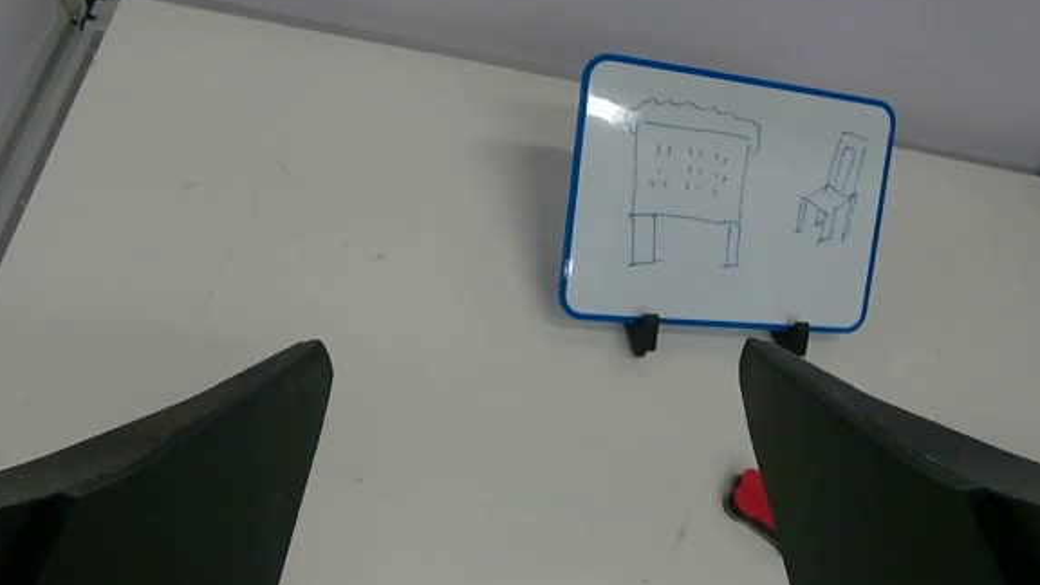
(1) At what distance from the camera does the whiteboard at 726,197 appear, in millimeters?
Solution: About 594 mm
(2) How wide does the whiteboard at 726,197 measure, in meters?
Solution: About 0.21 m
